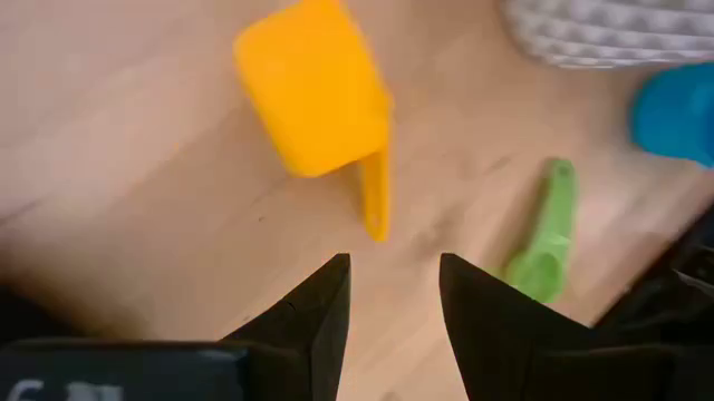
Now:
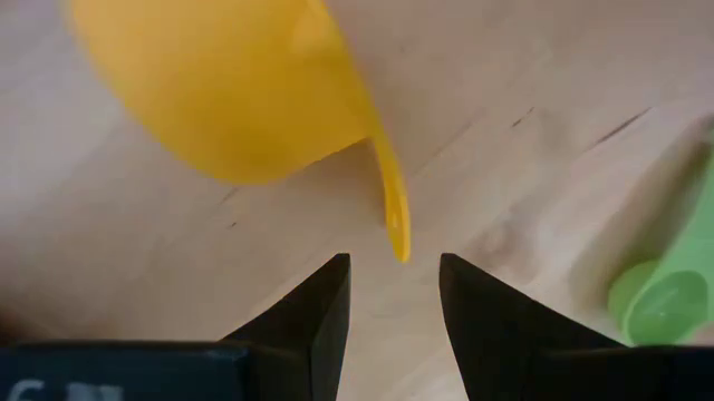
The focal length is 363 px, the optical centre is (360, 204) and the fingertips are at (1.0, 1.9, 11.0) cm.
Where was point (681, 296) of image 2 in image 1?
[544, 273]
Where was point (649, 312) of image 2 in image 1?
[529, 285]
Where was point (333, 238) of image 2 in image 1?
[323, 234]
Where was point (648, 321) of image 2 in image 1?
[529, 291]
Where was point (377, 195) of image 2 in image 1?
[355, 203]
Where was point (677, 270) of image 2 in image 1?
[541, 251]
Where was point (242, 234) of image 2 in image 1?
[264, 228]
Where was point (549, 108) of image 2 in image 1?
[461, 146]
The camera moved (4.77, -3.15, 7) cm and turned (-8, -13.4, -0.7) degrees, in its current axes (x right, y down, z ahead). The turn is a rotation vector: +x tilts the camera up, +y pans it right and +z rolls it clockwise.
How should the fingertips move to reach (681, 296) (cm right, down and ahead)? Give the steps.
Same point in image 1: (544, 273)
Lens distortion: small
Corrected for the turn = (544, 273) rotated by (8, 13.4, 0.7) degrees = (662, 231)
Disparity in y = 231 - 296 = -65 px
Pixels from centre = 231 - 204 = 27 px
Depth = (focal length * move down - pixels from centre * move ahead) / disparity = (363 * (-3.15) - 27 * 7) / (-65) = (-1143.45 - 189) / (-65) = -1332.45 / (-65) = 20.5 cm
Right of the camera ≈ 18.4 cm
Down from the camera ≈ 5.3 cm
Offset = (right, down, depth) - fingertips = (18.4, 5.3, 20.5) - (1.0, 1.9, 11.0) = (17.4, 3.4, 9.5) cm
If I closed now, would that point be between the fingertips? no
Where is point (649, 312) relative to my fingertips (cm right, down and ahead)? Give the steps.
Same point in image 1: (529, 285)
Lens distortion: small
Corrected for the turn = (529, 285) rotated by (8, 13.4, 0.7) degrees = (641, 244)
Disparity in y = 244 - 312 = -68 px
Pixels from centre = 244 - 204 = 40 px
Depth = (focal length * move down - pixels from centre * move ahead) / disparity = (363 * (-3.15) - 40 * 7) / (-68) = (-1143.45 - 280) / (-68) = -1423.45 / (-68) = 20.9 cm
Right of the camera ≈ 17.0 cm
Down from the camera ≈ 6.3 cm
Offset = (right, down, depth) - fingertips = (17.0, 6.3, 20.9) - (1.0, 1.9, 11.0) = (16.0, 4.4, 9.9) cm
If I closed now, would that point be between the fingertips? no
